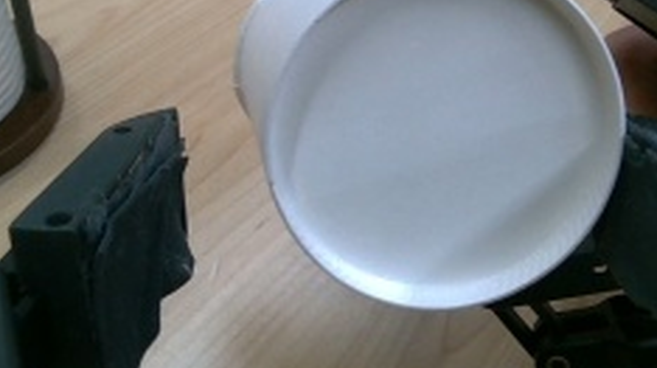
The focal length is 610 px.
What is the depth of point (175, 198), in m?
0.097
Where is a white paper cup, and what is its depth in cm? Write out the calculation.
Pixel: (428, 88)
Opposite edges: (261, 144), (622, 118)
Span in pixels = sqrt((622 - 261)**2 + (144 - 118)**2) = 362 px
Actual span ~ 5.2 cm
Depth = focal length * actual span / span in pixels = 610 * 5.2 / 362 = 8.8 cm
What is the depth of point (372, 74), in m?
0.095
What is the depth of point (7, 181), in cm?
22.9
